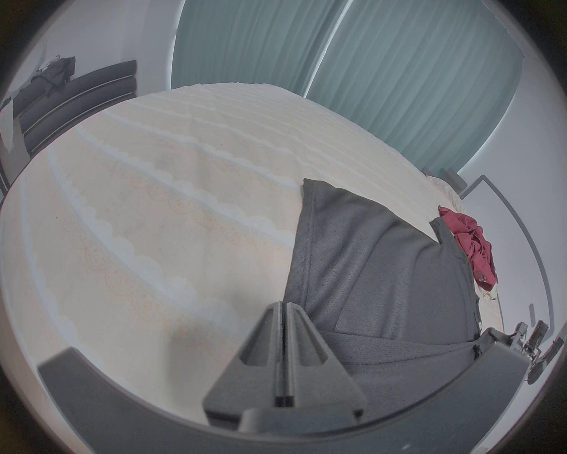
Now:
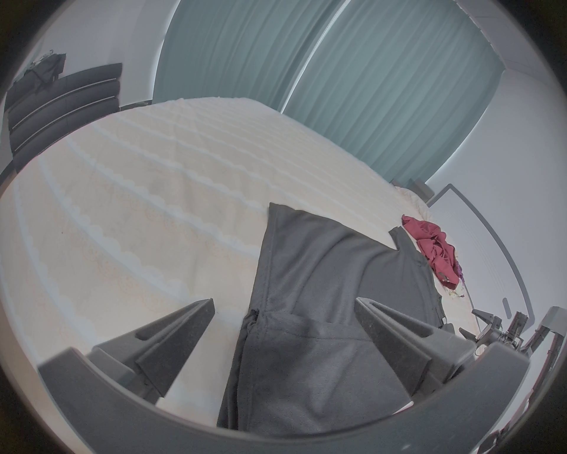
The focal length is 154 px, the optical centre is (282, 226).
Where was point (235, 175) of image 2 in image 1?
[260, 149]
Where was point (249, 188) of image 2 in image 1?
[277, 163]
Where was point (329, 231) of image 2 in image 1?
[375, 216]
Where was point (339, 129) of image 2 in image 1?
[366, 113]
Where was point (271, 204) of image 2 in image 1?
[306, 180]
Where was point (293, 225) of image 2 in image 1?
[334, 207]
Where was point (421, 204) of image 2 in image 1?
[455, 196]
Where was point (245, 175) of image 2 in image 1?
[272, 150]
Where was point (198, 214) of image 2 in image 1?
[213, 191]
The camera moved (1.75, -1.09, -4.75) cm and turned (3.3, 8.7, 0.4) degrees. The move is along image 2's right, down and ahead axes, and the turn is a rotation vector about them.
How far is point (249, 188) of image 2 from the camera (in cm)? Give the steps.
Same point in image 1: (277, 163)
Lens distortion: small
Corrected for the turn = (277, 163) rotated by (-3.3, -8.7, -0.4) degrees = (253, 172)
Parallax in y = 172 - 188 = -16 px
Pixels from centre = 172 - 226 = -54 px
Depth = (focal length * move down - pixels from centre * move ahead) / parallax = (154 * (-1.09) - (-54) * (-4.75)) / (-16) = (-167.86 - 256.5) / (-16) = -424.36 / (-16) = 26.5 cm
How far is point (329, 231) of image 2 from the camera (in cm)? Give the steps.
Same point in image 1: (375, 216)
Lens distortion: too large to triangulate
Depth ≈ 25.1 cm
